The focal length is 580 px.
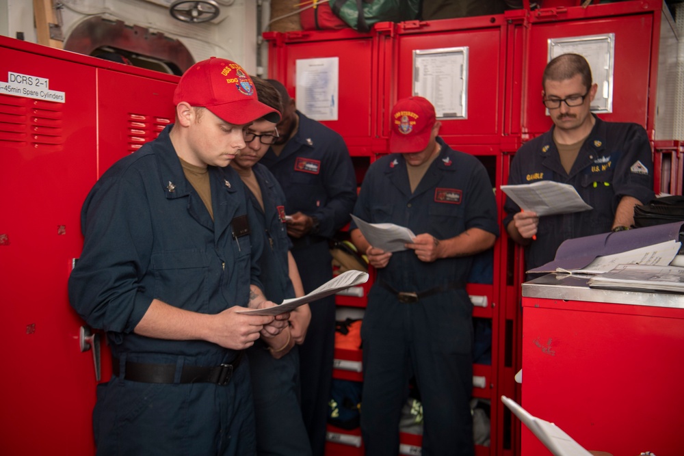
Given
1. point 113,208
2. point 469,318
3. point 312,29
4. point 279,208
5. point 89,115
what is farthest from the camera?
point 312,29

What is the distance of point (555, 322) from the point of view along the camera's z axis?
1474 millimetres

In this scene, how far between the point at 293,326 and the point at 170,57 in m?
1.90

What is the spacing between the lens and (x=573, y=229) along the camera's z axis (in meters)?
2.93

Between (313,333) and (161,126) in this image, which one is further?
(313,333)

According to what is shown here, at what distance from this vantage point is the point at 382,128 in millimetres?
3732

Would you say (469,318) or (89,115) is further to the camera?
(469,318)

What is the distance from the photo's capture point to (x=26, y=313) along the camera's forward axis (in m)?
1.93

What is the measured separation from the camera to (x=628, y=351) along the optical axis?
55.1 inches

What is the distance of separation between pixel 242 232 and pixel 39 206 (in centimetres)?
69

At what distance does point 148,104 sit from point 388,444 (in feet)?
7.15

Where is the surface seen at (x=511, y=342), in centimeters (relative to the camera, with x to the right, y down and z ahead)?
(109, 74, 371)

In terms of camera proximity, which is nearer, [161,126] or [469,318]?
[161,126]

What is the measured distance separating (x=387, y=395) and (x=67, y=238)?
1.91 m

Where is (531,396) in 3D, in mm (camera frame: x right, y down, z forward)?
(492, 438, 1496)

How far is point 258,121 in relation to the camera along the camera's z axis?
8.00 ft

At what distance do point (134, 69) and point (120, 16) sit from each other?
107 centimetres

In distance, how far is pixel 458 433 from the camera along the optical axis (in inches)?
121

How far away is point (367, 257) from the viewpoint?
3324mm

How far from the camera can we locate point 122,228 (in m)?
1.78

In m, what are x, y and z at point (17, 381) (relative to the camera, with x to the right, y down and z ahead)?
(-1.08, 0.51, 1.92)

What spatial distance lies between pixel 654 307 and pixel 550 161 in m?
1.81

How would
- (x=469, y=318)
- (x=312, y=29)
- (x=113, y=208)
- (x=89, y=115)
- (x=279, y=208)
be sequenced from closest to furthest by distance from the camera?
(x=113, y=208) < (x=89, y=115) < (x=279, y=208) < (x=469, y=318) < (x=312, y=29)
